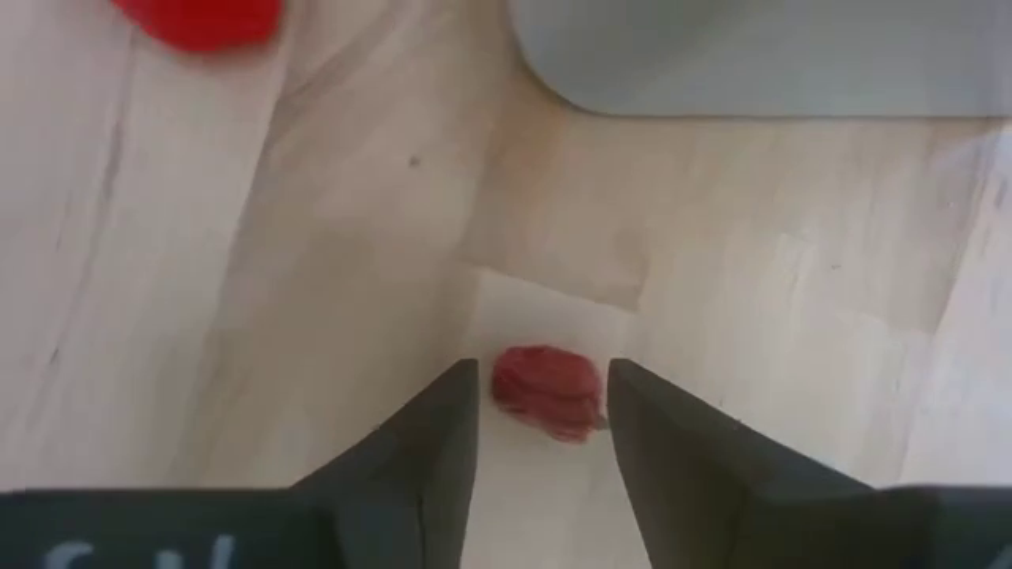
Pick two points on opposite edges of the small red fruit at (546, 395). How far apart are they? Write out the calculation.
Physical size ~ 1.9 cm
Edges: (533, 423), (569, 351)
Apparent size = sqrt((569 - 533)**2 + (423 - 351)**2) = 80 px
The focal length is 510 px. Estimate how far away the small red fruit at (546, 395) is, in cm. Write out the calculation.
Distance from the camera = focal length * physical size / apparent size = 510 * 1.9 / 80 = 12.1 cm
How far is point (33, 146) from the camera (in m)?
0.100
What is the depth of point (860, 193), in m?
0.141
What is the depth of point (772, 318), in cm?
13.6
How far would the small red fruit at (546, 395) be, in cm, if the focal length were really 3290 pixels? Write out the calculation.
Distance from the camera = focal length * physical size / apparent size = 3290 * 1.9 / 80 = 78.1 cm
